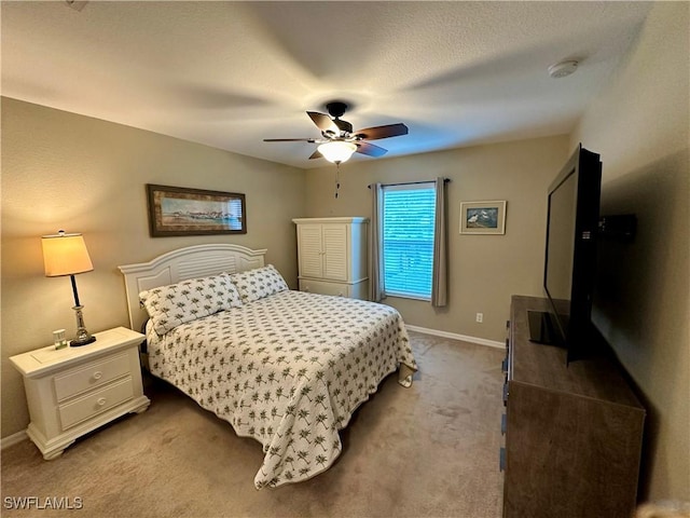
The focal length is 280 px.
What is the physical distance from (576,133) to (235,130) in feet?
10.4

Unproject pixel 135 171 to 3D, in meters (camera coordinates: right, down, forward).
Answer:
(-1.96, -0.82, 2.63)

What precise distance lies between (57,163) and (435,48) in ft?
9.19

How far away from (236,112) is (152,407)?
2.57m

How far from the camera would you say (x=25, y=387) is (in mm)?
2068

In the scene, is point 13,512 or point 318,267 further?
point 318,267

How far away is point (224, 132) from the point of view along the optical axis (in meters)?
2.75

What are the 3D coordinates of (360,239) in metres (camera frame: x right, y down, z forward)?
(0.22, -0.29, 4.05)

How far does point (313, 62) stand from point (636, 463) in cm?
225

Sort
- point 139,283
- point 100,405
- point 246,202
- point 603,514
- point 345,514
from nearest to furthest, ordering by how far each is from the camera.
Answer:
point 603,514 → point 345,514 → point 100,405 → point 139,283 → point 246,202

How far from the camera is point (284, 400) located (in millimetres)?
1703

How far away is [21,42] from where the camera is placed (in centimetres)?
138

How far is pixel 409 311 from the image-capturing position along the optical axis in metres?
4.03

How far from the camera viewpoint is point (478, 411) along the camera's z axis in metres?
2.28

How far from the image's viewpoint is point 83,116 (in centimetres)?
229

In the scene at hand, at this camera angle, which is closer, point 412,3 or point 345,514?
point 412,3

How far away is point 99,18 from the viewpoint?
48.6 inches

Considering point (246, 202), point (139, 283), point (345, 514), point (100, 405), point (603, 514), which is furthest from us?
point (246, 202)

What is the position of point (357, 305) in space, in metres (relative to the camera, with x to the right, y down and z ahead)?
(0.13, 0.48, 2.86)

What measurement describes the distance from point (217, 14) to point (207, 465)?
2.47 m

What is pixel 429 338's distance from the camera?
373 centimetres

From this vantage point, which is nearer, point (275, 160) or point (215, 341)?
point (215, 341)

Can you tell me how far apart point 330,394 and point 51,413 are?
6.20 feet
